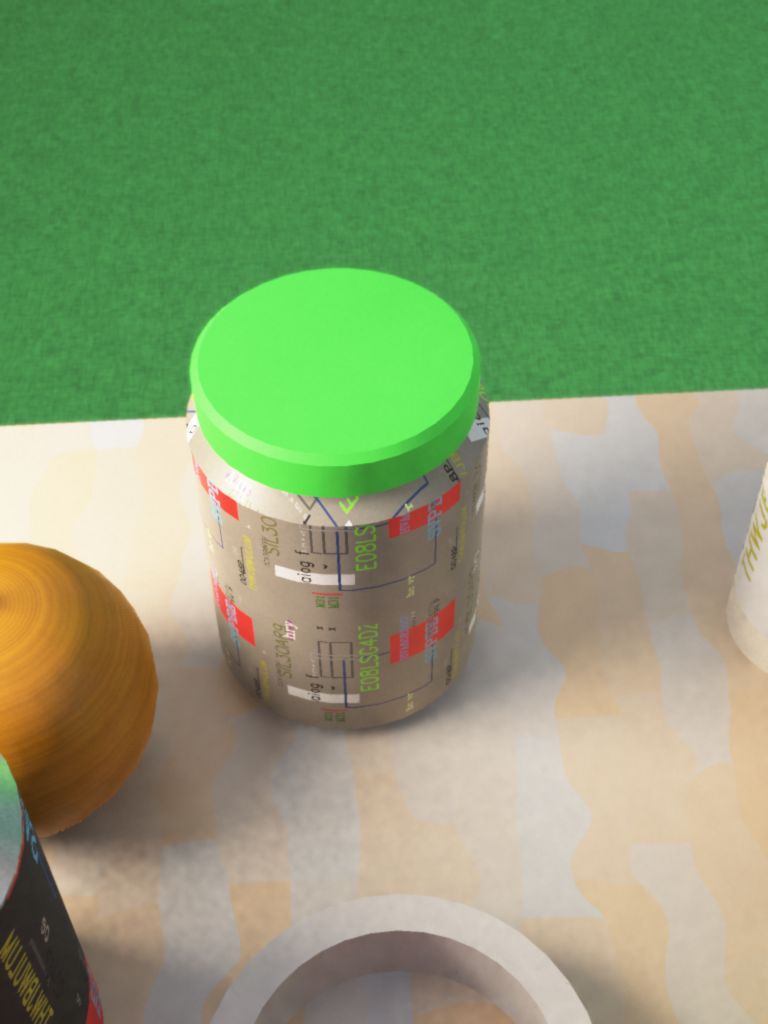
point column 398, row 410 camera depth - 33.8 cm
the jar at pixel column 341, row 492 observed depth - 33.6 cm
distance camera to point column 245, row 996 - 33.6 cm
viewer distance to point column 413, row 951 - 35.5 cm
less depth (point column 32, row 917 vs point column 378, row 369) - point column 32, row 917
distance between point column 483, row 430 and point column 378, row 369 - 3.3 cm
point column 483, row 430 camera range - 36.0 cm
